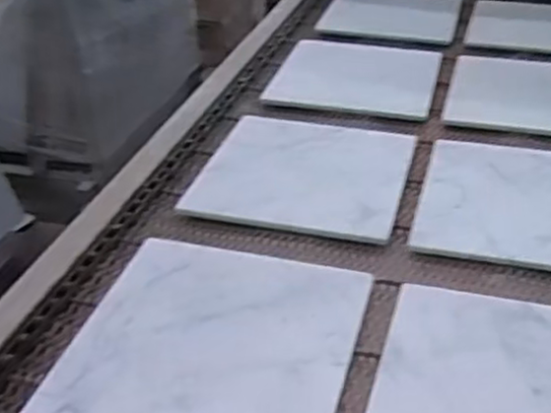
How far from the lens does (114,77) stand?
2063 mm

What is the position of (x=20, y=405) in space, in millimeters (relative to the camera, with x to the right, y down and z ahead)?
(-258, 203, 729)

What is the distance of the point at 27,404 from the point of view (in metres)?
0.72

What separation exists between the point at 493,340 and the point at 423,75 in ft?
2.32

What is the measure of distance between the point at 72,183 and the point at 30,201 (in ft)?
0.40

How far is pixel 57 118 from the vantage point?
1.99m

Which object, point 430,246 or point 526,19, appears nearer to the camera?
point 430,246

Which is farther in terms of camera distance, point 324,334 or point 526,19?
point 526,19

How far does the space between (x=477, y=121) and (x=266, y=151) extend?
0.38 metres

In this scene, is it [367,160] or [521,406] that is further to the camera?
[367,160]

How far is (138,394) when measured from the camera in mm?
713

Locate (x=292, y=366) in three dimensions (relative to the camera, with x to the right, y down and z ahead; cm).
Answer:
(1.8, 17.1, 74.8)

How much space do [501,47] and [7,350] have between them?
1.12 metres

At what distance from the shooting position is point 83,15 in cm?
188.4

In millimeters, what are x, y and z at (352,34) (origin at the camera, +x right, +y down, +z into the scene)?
(168, -369, 1534)

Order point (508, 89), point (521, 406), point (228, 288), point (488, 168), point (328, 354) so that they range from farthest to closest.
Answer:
point (508, 89)
point (488, 168)
point (228, 288)
point (328, 354)
point (521, 406)

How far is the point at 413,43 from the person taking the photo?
148.3 centimetres

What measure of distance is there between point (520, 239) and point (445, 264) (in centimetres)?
11.2

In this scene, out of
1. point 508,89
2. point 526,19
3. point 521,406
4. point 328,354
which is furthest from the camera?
point 526,19

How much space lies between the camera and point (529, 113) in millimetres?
1214

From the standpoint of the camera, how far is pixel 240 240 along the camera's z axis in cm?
94.9

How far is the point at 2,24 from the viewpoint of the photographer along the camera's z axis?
74.44 inches

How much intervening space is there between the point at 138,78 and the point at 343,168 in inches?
50.95
